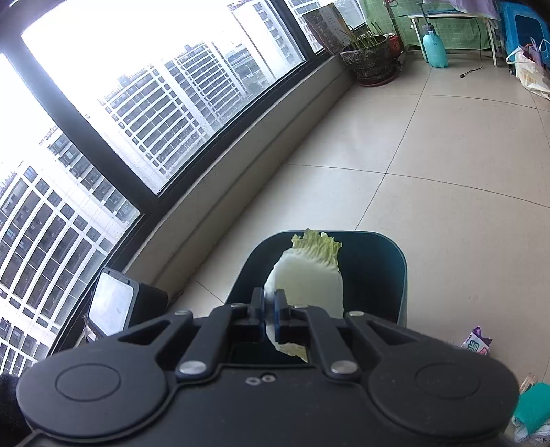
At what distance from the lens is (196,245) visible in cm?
88.7

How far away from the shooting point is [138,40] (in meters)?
0.61

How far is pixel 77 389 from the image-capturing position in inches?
1.53

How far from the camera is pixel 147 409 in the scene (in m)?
0.04

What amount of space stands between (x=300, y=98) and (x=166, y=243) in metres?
0.85

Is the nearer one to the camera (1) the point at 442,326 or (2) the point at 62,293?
(1) the point at 442,326

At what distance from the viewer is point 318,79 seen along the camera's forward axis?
3.659 ft

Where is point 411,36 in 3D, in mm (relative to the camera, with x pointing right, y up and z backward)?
(884, 1242, -1057)

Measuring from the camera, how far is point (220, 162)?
887 mm

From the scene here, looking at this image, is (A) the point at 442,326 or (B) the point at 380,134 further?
(B) the point at 380,134

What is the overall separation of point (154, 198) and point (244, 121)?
466 mm

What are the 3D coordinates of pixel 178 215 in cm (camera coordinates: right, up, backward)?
(-30.6, 6.7, -82.7)

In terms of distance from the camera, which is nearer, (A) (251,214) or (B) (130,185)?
(B) (130,185)

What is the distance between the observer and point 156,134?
0.79 metres

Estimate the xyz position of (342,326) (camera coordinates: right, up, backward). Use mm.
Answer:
(26, -33, -86)

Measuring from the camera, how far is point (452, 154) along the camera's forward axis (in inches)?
24.86

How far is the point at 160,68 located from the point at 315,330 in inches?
38.47

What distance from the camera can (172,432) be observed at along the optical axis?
0.04 metres

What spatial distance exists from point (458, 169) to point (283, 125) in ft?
2.37

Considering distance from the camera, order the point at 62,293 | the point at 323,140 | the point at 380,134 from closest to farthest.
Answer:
the point at 62,293, the point at 380,134, the point at 323,140

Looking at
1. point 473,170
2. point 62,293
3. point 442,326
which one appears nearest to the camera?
point 442,326

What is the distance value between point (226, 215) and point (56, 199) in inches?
24.49

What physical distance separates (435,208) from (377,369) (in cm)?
66.3
